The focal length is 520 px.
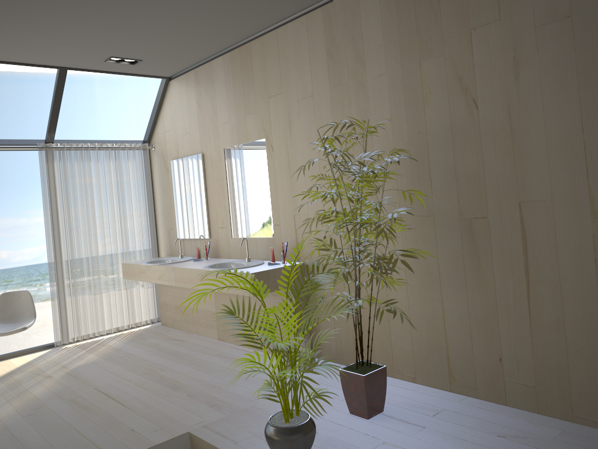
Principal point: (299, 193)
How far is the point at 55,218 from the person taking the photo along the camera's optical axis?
5.34m

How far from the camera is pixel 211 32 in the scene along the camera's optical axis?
4.34m

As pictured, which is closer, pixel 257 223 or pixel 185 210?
pixel 257 223

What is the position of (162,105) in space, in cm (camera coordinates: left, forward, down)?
(156, 587, -100)

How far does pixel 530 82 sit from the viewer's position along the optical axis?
2.76m

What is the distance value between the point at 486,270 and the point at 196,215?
3.23 metres

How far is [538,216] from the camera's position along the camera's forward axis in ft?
9.10

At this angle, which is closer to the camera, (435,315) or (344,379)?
(344,379)

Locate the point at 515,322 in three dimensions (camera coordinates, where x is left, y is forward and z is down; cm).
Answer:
(-122, 290, 72)

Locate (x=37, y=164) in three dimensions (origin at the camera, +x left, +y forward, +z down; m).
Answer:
(7.33, 14.50, -0.81)

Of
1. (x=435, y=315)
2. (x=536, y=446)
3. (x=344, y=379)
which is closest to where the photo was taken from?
(x=536, y=446)

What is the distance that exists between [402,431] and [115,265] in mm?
3944

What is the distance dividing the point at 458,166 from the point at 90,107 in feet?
46.6

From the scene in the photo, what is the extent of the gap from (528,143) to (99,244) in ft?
14.8

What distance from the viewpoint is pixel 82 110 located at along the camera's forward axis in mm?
15112

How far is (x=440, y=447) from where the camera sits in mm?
2571

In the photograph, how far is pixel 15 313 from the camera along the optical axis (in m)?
4.85

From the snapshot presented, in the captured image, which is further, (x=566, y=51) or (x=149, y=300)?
(x=149, y=300)

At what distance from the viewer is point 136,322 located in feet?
19.2

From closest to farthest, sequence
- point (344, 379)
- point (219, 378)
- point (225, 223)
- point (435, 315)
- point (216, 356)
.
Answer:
point (344, 379)
point (435, 315)
point (219, 378)
point (216, 356)
point (225, 223)

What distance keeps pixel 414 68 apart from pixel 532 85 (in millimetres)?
780

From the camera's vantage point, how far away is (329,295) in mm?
4021

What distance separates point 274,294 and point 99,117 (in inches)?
501
